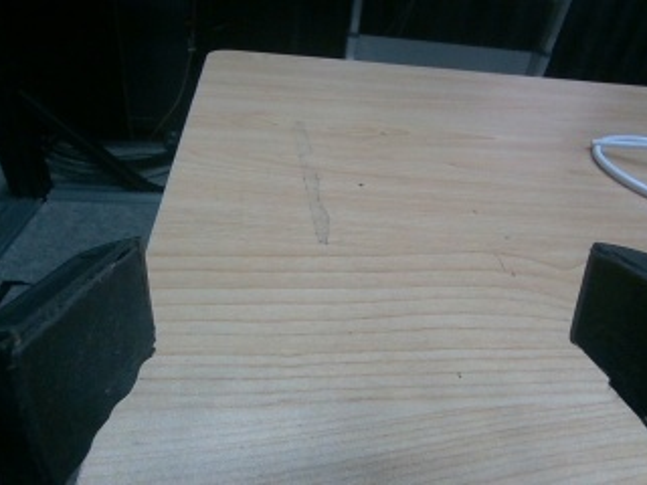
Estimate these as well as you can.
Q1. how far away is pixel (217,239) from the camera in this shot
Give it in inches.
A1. Approximately 8.1 inches.

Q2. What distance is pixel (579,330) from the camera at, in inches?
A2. Approximately 3.6 inches.

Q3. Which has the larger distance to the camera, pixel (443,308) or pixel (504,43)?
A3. Pixel (504,43).

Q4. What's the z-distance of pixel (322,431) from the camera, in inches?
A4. Approximately 5.3 inches.

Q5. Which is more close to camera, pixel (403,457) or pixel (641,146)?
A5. Pixel (403,457).

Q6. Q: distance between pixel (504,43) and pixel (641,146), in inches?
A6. Approximately 63.2 inches.

